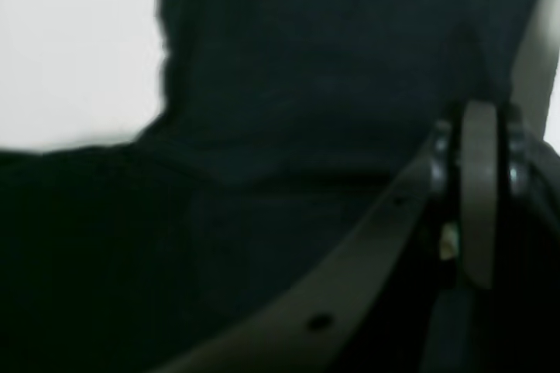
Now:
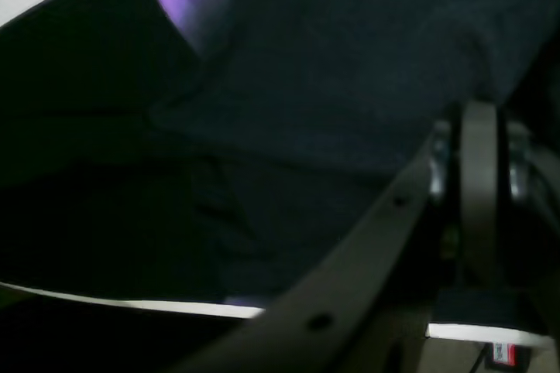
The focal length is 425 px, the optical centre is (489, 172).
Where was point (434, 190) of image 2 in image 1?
on the gripper
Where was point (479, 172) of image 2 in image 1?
moved
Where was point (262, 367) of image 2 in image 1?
on the gripper
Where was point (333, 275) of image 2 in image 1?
on the gripper
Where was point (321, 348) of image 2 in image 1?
on the gripper
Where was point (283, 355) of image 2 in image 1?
on the gripper
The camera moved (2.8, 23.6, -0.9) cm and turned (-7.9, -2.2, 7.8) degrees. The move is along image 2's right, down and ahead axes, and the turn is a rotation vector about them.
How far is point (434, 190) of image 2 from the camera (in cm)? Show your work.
Same point in image 1: it moves with the camera, so can't triangulate
Depth by eye ≈ 8.9 cm
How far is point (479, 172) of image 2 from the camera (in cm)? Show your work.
Same point in image 1: it moved, so can't triangulate
Depth by eye ≈ 9.4 cm
